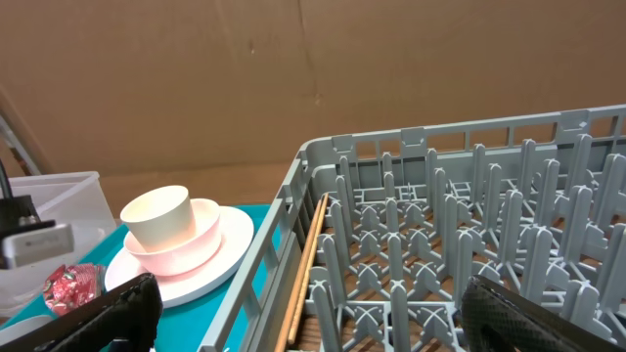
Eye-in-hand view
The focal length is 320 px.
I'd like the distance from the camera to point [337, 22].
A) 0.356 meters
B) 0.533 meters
B
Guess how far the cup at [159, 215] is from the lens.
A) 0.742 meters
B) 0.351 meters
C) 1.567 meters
B
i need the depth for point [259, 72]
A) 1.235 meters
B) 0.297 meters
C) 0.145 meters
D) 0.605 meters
D
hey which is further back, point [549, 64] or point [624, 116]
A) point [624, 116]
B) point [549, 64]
B
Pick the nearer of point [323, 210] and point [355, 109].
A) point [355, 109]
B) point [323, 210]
B
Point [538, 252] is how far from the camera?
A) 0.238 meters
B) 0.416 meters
A
